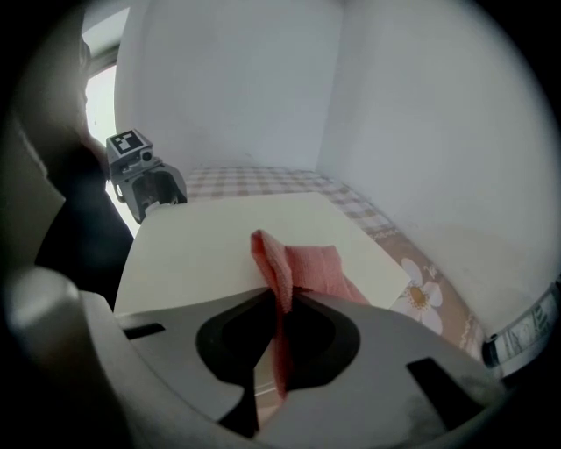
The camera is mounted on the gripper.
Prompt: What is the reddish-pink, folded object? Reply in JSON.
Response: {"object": "cloth"}

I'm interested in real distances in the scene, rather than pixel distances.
Prompt: distance between the spot at pixel (355, 179) and the spot at pixel (365, 204)? Tell me briefly.
Response: About 144 mm.

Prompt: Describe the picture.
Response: A gripper with black fingertips holds a reddish-pink cloth over a pale board on a table with a checked and floral covering, with another gripper-like device bearing a square marker at the left.

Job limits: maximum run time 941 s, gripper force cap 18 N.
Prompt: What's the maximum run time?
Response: The maximum run time is 941 s.

Prompt: need distance the spot at pixel (188, 117) to the spot at pixel (207, 255)
Answer in a sentence.
Response: My estimate is 677 mm.

Prompt: Distance of the spot at pixel (213, 112) relative to the point near (229, 236)? Tell me briefly.
Response: Just about 638 mm.

